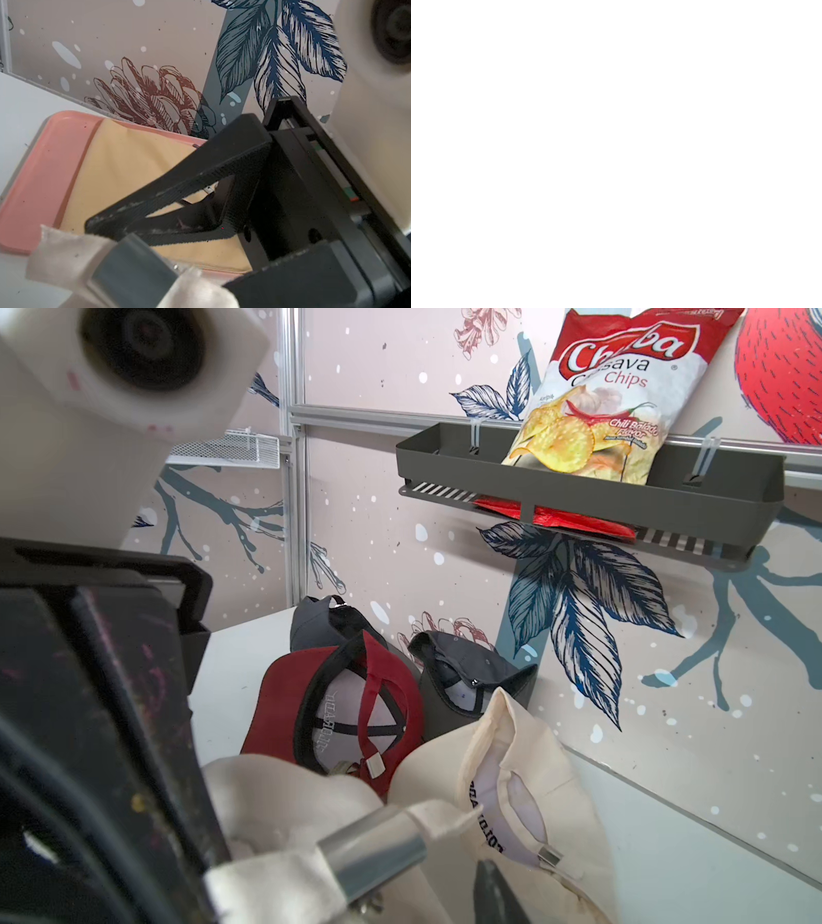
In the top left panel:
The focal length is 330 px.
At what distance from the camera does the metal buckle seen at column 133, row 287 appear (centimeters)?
The metal buckle seen at column 133, row 287 sits 9.6 cm from the camera.

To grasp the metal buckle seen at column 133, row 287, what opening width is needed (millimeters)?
Width-wise, the metal buckle seen at column 133, row 287 comes in at 20 mm.

